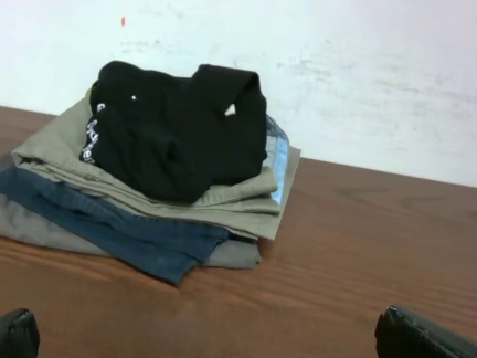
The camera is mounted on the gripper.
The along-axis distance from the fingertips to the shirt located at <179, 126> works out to 0.305 metres.
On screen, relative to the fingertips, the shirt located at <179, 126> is higher.
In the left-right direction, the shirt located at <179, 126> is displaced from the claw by 0.032 metres to the left.
